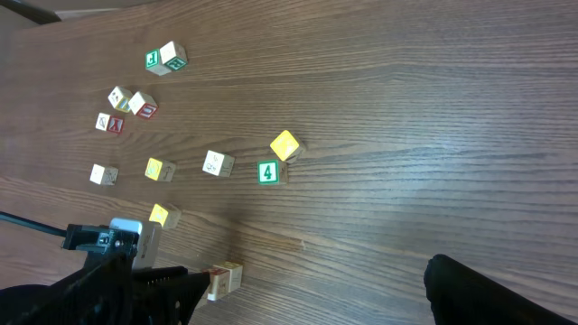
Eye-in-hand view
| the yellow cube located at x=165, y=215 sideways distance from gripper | left 0.182 m |
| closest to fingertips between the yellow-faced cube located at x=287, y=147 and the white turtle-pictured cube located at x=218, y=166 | the yellow-faced cube |
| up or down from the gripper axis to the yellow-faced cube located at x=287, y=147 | down |
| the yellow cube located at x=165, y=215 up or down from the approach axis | down |
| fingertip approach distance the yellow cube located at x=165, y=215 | 0.290 m |
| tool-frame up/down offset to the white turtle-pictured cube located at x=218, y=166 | down 0.106 m |
